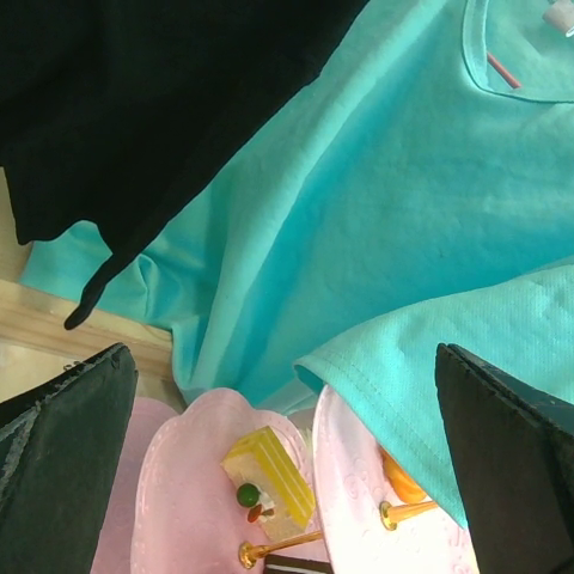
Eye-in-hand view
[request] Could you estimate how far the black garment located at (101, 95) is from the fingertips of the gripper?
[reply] 192 mm.
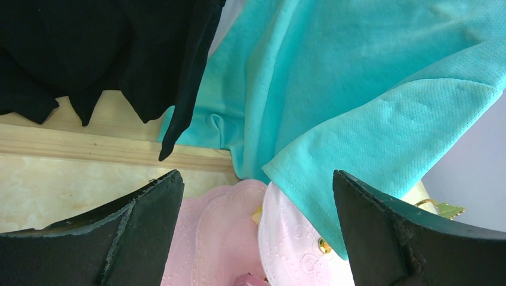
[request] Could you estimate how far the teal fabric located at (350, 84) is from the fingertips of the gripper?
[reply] 152 mm.
